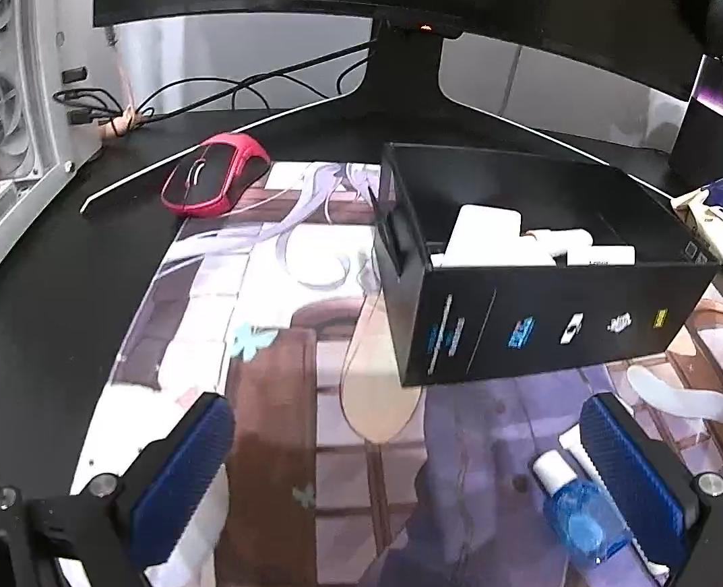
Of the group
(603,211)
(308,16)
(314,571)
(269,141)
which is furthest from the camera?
(308,16)

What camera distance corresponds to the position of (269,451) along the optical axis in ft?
0.540

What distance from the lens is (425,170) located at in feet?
0.786

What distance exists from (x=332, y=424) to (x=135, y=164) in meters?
0.343

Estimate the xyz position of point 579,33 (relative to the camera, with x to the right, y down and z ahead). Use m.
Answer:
(0.191, -0.234, 0.279)

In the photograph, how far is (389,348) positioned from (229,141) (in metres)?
0.209

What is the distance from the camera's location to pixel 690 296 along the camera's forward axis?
174mm

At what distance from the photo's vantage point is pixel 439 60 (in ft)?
1.428

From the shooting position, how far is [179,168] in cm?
29.2

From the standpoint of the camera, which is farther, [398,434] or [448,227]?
[448,227]

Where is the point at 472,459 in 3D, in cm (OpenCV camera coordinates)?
(4.6, 7.2, 16.4)

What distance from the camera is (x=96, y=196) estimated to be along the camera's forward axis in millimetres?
296

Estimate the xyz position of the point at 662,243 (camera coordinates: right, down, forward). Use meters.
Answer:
(0.187, -0.030, 0.209)

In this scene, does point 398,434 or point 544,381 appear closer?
point 398,434

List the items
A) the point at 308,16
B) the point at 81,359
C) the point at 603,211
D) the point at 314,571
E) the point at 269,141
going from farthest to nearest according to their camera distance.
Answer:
the point at 308,16 > the point at 269,141 > the point at 603,211 > the point at 81,359 > the point at 314,571

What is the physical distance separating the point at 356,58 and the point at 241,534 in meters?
0.500

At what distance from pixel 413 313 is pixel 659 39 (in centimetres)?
38.6

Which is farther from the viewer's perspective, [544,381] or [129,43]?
[129,43]

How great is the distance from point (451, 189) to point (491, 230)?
0.126 ft

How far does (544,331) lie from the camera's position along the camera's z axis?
175 millimetres

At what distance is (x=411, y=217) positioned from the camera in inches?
6.71

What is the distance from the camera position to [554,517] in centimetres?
13.6

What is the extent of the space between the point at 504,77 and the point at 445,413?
47.9cm
